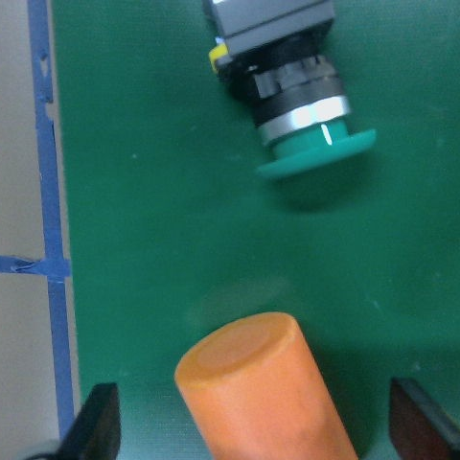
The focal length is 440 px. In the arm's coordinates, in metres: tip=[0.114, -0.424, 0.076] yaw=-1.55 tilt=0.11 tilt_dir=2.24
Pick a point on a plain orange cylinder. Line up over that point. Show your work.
Plain orange cylinder: at (261, 383)
Where the gripper would land: (252, 393)
Offset right in the image ≈ 0.003 m
Offset up in the image ≈ 0.019 m
Image right, in the arm's axes = (cos(yaw), sin(yaw)) = (cos(-1.55), sin(-1.55)) = (0.021, -1.000)
Image up, in the arm's axes = (-sin(yaw), cos(yaw)) = (1.000, 0.021)
Move = offset right × image right + offset up × image up = 0.003 × (0.021, -1.000) + 0.019 × (1.000, 0.021) = (0.019, -0.003) m
New position = tip + move = (0.114, -0.424) + (0.019, -0.003) = (0.133, -0.427) m
Distance to move = √(0.019² + (-0.003)²) = 0.019 m
Already lined up (within 0.02 m)? 0.019 < 0.02, so yes
